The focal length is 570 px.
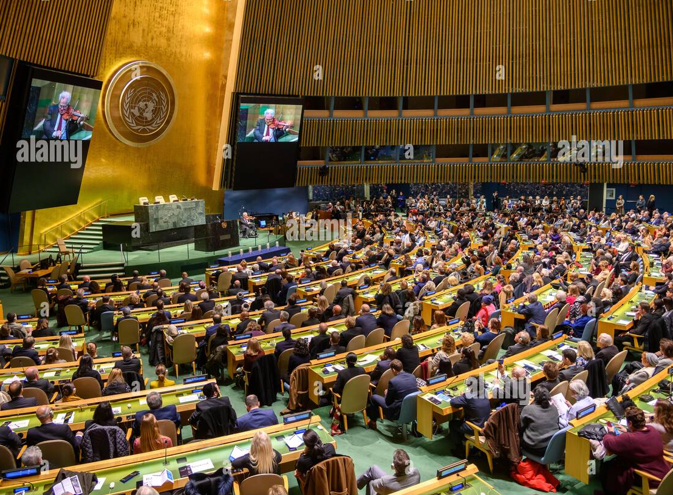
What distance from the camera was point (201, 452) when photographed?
552 centimetres

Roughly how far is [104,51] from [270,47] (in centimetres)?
780

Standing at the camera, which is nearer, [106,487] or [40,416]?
[106,487]

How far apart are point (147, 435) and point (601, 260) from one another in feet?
39.9

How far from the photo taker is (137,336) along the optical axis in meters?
10.7

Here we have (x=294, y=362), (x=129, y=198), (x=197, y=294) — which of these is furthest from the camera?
(x=129, y=198)

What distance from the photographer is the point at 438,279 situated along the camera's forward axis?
14097mm

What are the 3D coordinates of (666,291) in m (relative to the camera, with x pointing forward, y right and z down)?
(10.87, 6.22, 0.84)

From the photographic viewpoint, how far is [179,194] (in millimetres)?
24429

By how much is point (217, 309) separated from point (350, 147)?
61.0 ft

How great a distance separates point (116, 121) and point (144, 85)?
1.88 metres

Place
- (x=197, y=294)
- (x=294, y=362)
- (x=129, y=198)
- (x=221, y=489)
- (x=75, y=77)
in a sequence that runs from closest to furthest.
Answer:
(x=221, y=489) < (x=294, y=362) < (x=197, y=294) < (x=75, y=77) < (x=129, y=198)

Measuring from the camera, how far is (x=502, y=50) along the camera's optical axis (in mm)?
26053

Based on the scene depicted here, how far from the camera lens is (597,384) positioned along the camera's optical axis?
753 centimetres

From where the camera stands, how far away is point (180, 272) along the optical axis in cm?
1821

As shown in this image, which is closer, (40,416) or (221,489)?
(221,489)

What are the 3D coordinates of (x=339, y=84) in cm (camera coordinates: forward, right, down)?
(2676, 15, -768)

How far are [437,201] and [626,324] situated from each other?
860 inches

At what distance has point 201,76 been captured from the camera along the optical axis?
24444mm

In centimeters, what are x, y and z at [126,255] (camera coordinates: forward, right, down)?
(1866, -703, 26)

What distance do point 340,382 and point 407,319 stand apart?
329cm

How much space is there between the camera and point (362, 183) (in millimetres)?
28473

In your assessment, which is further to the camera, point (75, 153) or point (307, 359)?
point (75, 153)
